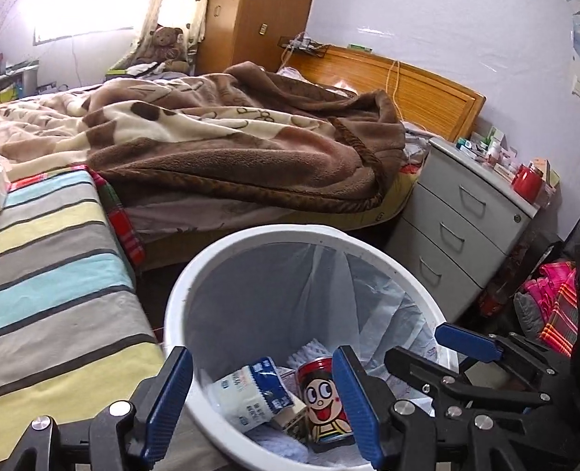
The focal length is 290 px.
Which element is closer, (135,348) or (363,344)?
(135,348)

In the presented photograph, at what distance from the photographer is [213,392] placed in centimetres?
19.2

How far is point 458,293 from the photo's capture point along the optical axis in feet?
2.624

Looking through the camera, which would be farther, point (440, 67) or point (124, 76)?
point (124, 76)

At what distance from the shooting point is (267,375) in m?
0.198

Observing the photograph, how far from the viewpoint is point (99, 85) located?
113.1cm

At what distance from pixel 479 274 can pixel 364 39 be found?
143.7 centimetres

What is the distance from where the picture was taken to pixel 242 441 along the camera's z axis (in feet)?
0.394

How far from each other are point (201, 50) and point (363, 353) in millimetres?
2578

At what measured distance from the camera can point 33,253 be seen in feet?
0.614

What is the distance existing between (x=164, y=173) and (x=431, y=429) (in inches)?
18.72

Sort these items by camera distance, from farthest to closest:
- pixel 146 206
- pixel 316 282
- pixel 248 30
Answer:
1. pixel 248 30
2. pixel 146 206
3. pixel 316 282

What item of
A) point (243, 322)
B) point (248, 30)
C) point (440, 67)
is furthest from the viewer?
point (248, 30)

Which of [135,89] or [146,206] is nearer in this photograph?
[146,206]

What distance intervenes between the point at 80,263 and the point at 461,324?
1.165m

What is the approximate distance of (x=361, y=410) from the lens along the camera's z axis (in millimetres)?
76

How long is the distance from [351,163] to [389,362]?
0.619 m

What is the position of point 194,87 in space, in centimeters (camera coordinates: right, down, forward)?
(-31.2, -52.3, 85.9)

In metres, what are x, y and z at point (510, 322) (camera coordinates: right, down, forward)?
(0.817, 0.274, 0.791)

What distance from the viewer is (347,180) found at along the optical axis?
26.45 inches

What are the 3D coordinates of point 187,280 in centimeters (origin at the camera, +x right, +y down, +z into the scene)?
(-7.6, 3.2, 20.2)

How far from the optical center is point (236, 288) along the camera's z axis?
261 millimetres

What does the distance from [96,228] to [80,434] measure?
231 mm
